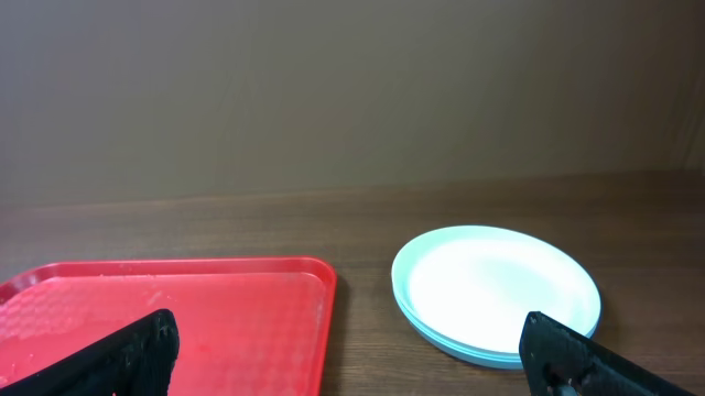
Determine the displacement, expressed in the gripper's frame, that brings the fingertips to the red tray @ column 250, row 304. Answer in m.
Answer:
left 0.106 m, down 0.190 m, forward 0.225 m
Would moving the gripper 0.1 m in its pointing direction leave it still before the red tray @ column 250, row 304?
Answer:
yes
